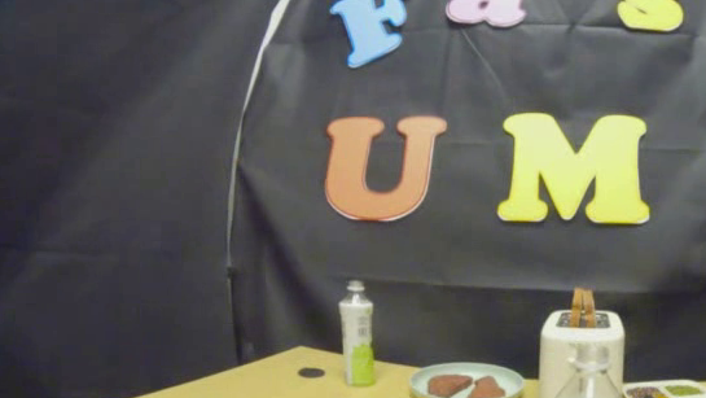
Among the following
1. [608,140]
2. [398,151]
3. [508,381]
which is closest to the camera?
[508,381]

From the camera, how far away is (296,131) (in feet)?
3.64

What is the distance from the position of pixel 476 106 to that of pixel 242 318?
84.5 cm

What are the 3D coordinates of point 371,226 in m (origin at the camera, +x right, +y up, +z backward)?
(0.042, -0.071, -0.967)

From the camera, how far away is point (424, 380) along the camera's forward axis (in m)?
0.67

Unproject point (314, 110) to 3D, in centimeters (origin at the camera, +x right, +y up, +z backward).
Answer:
(-12.2, 26.7, -111.9)

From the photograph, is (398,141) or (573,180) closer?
(573,180)

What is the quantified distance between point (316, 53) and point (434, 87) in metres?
0.41

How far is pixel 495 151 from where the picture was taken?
88.3 centimetres

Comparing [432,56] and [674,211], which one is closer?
[674,211]

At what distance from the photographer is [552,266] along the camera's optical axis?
2.510 feet

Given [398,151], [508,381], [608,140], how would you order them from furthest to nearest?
1. [398,151]
2. [608,140]
3. [508,381]

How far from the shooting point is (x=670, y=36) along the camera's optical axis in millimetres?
735

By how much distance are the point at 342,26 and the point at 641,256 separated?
1078 millimetres

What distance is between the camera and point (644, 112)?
0.74m

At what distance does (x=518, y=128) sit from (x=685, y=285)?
54.3 cm

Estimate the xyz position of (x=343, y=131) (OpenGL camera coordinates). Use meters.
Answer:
(-0.032, 0.191, -1.057)

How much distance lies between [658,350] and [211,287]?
1068 mm

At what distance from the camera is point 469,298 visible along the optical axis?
2.714 ft

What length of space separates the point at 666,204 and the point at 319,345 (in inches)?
35.15

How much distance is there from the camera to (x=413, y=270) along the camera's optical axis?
0.90 m

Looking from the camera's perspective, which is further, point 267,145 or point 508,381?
point 267,145

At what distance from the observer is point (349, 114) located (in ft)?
3.54
